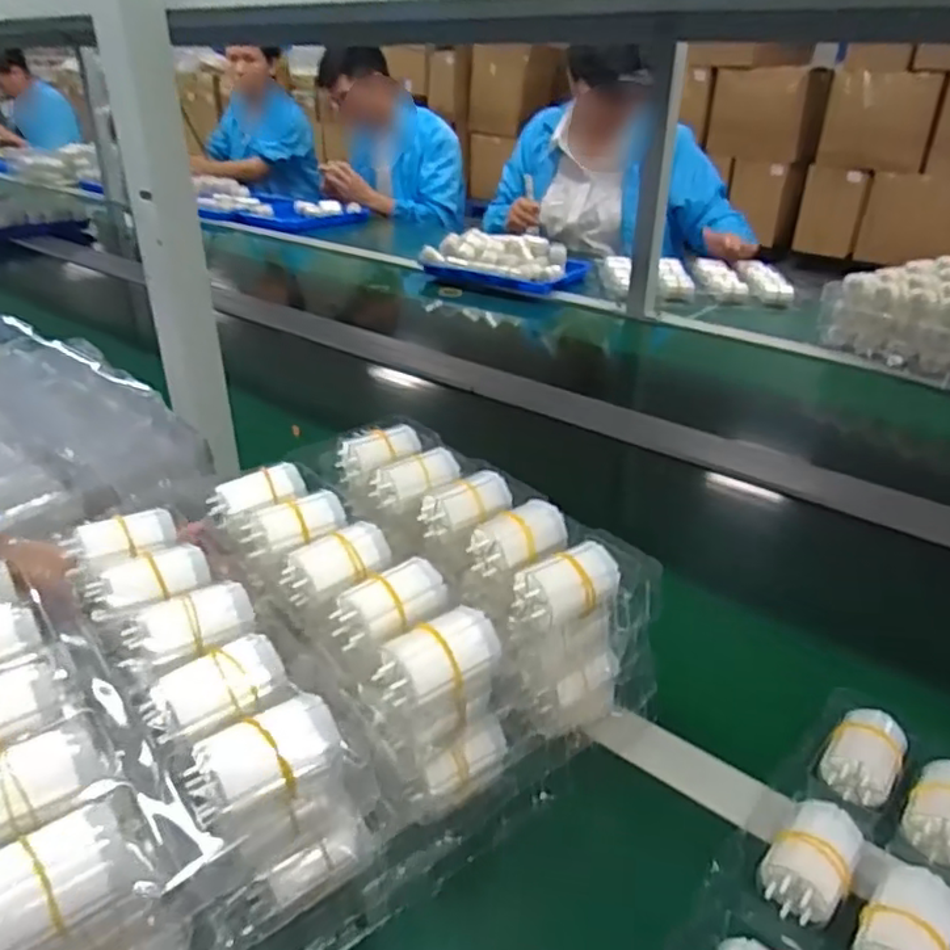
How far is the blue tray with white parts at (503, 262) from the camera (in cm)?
153.2
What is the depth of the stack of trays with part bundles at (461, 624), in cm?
51.1
